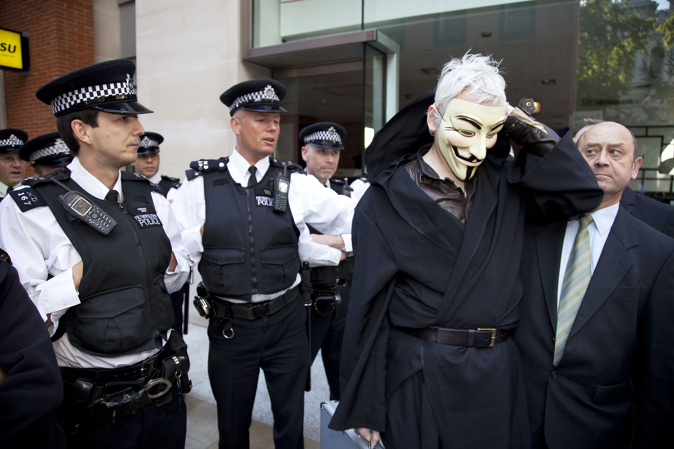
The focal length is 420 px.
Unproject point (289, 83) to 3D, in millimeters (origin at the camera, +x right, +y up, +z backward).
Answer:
(-661, 1957, -5871)

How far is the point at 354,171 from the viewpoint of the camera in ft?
19.0

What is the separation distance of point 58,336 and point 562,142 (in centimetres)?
224

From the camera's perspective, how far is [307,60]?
5.45 meters

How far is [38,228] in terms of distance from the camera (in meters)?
1.76

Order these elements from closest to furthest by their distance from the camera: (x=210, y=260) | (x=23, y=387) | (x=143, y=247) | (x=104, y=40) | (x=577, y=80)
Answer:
(x=23, y=387) → (x=143, y=247) → (x=210, y=260) → (x=577, y=80) → (x=104, y=40)

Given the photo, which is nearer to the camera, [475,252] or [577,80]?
[475,252]

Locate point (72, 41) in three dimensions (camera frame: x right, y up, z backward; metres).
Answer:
(-4.78, 3.31, -7.65)

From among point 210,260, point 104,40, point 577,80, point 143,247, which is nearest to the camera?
point 143,247

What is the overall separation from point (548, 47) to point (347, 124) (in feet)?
10.1

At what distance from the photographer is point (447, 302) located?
63.4 inches

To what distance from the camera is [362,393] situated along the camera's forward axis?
5.77 ft

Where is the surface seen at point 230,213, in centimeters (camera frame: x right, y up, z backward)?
(-65, 7, -260)

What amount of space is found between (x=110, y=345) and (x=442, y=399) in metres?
1.38

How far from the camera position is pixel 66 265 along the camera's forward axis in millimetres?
1792

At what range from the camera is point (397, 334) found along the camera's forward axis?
5.84 feet

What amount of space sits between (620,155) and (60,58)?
8.88 m

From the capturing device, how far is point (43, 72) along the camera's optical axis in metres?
7.95

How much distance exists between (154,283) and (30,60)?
8.65 meters

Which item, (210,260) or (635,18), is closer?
(210,260)

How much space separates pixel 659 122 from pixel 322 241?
5187 millimetres

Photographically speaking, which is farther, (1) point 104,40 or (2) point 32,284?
(1) point 104,40

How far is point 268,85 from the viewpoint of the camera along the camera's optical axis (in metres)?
2.93
